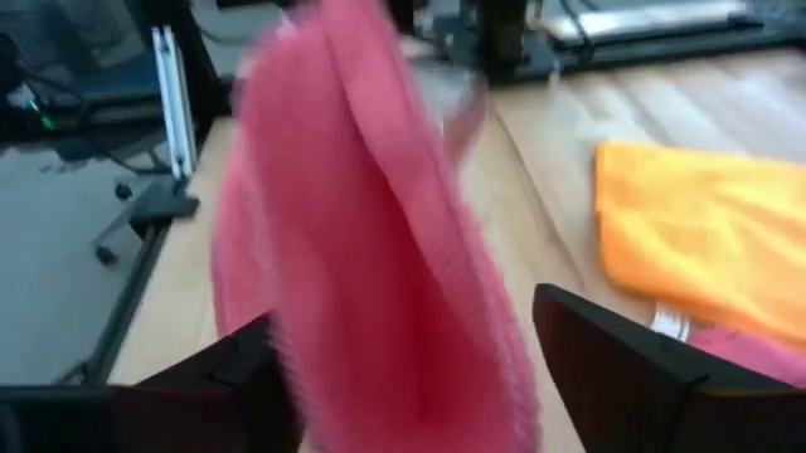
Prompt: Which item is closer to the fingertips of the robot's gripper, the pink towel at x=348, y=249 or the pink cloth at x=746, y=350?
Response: The pink towel.

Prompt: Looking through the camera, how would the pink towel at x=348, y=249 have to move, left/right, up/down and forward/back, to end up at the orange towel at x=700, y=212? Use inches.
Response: Right: 9.6 inches, then up: 0.7 inches, then forward: 8.6 inches.

